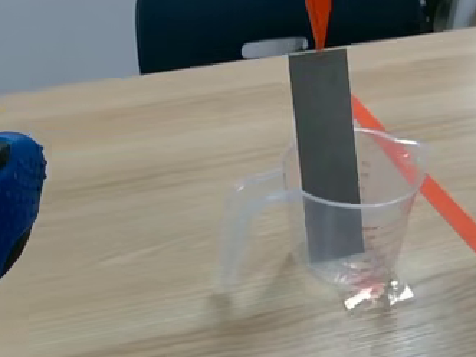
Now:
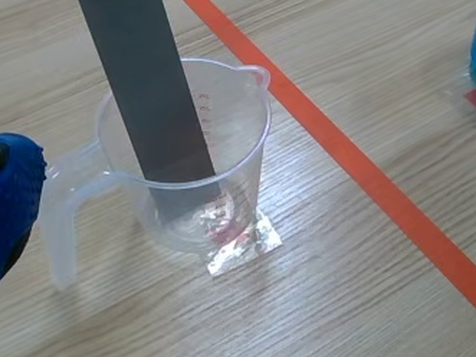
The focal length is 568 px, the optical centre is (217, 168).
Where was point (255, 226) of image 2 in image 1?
[391, 283]
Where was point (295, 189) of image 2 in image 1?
[431, 262]
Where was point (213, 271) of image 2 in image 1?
[349, 308]
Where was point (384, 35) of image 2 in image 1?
out of view
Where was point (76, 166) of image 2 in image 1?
[262, 183]
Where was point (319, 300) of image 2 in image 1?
[444, 350]
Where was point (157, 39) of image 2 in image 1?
[340, 107]
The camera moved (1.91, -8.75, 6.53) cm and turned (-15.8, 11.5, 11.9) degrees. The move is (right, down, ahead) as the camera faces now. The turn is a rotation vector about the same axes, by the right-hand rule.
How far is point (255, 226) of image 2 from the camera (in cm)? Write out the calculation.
Same point in image 1: (391, 283)
Lens distortion: small
With the camera's turn undone = (391, 283) rotated by (15.8, -11.5, -11.9) degrees = (274, 99)
Parallax in y = 99 - 226 = -127 px
Pixels from centre = 99 - 168 = -69 px
Depth = (focal length * move down - pixels from centre * move ahead) / parallax = (568 * (-8.75) - (-69) * 6.53) / (-127) = (-4970 - (-450.57)) / (-127) = -4519.43 / (-127) = 35.6 cm
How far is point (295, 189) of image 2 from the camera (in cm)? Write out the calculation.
Same point in image 1: (431, 262)
Lens distortion: small
With the camera's turn undone = (431, 262) rotated by (15.8, -11.5, -11.9) degrees = (307, 72)
Parallax in y = 72 - 189 = -117 px
Pixels from centre = 72 - 168 = -96 px
Depth = (focal length * move down - pixels from centre * move ahead) / parallax = (568 * (-8.75) - (-96) * 6.53) / (-117) = (-4970 - (-626.88)) / (-117) = -4343.12 / (-117) = 37.1 cm
